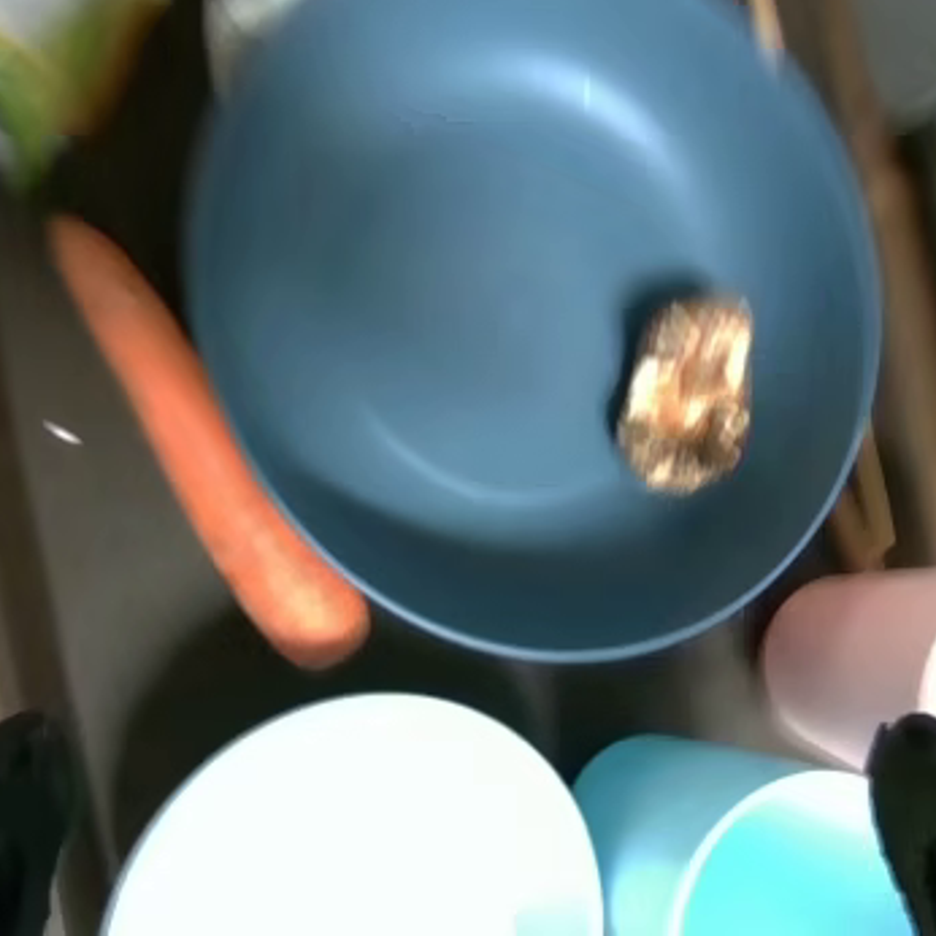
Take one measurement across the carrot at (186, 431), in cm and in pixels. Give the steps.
Actual span: about 13.9 cm
Edges: (49, 226), (340, 659)
Apparent span = sqrt((340 - 49)^2 + (659 - 226)^2) = 522 px
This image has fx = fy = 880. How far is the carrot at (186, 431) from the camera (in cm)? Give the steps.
Depth = focal length * actual span / apparent span = 880 * 13.9 / 522 = 23.4 cm
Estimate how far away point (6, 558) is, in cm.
22.7
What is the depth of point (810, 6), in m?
0.330
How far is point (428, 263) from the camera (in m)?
0.270
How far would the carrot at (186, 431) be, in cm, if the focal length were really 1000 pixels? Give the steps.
Depth = focal length * actual span / apparent span = 1000 * 13.9 / 522 = 26.6 cm
